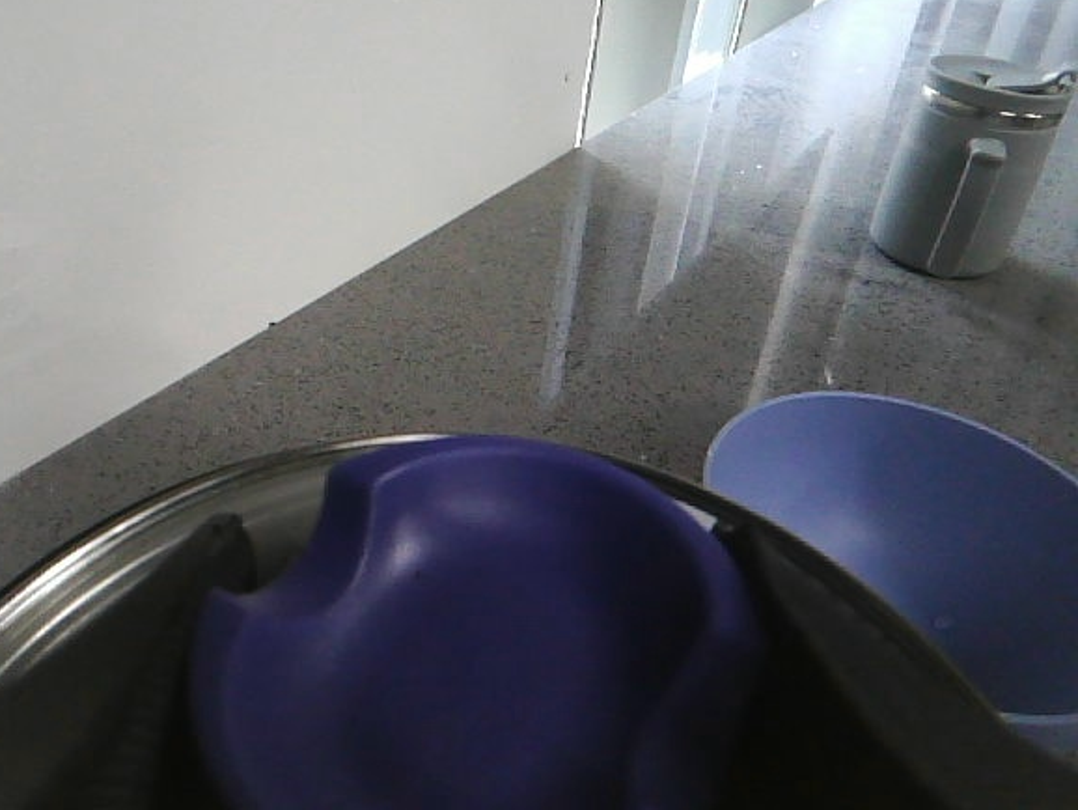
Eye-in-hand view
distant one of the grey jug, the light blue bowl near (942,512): the grey jug
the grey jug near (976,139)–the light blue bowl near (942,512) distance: 28.4 cm
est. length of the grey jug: 14.0 cm
